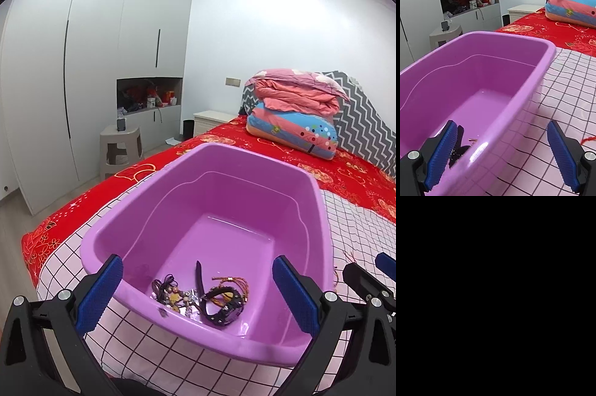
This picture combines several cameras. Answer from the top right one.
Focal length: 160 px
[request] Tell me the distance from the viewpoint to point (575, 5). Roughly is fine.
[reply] Approx. 84 centimeters
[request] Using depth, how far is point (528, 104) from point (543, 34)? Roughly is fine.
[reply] Approx. 72 centimeters
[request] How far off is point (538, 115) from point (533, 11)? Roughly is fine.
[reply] Approx. 159 centimeters
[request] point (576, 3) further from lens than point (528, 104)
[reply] Yep
